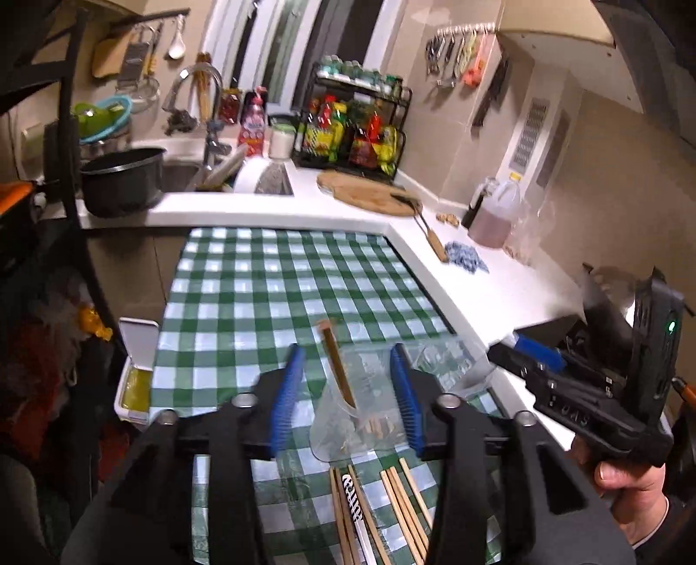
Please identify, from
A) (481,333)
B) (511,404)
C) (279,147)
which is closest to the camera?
(511,404)

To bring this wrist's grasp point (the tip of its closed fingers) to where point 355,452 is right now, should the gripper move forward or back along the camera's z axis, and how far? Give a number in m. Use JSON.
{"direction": "forward", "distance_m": 0.112}

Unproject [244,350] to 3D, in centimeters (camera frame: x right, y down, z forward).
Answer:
(-14.1, 9.2, 33.5)

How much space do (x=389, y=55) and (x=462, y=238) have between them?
0.87 metres

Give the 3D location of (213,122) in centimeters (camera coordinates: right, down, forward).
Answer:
(-46.0, -54.5, 70.7)

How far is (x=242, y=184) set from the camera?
0.63 metres

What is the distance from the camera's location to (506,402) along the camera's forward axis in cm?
33.0

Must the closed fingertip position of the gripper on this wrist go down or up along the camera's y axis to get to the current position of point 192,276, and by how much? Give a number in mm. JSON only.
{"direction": "up", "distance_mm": 46}

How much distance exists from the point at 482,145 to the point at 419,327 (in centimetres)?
65.1

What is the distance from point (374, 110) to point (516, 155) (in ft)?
1.83

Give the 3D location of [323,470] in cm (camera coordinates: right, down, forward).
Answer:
(-2.7, 20.3, 23.6)

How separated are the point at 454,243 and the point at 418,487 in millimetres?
516

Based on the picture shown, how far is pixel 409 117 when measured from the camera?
0.91m

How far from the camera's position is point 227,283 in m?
0.43

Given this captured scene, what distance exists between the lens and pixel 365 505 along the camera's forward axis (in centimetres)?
20.8

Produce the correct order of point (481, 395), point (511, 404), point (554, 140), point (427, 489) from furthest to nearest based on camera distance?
1. point (554, 140)
2. point (481, 395)
3. point (511, 404)
4. point (427, 489)

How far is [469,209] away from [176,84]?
3.280ft

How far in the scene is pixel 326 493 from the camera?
0.707 ft

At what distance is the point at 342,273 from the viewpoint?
533 millimetres

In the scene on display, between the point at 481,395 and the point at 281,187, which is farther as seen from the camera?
the point at 281,187

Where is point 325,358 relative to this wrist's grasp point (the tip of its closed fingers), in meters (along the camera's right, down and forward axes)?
(-0.032, 0.070, 0.229)

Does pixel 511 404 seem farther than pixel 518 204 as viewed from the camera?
No

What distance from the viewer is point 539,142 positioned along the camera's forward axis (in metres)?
0.61

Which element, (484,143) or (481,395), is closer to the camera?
(481,395)

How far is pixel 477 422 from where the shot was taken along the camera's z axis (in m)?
0.07

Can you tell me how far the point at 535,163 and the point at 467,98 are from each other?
0.30m

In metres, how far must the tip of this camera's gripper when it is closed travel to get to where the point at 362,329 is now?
0.29
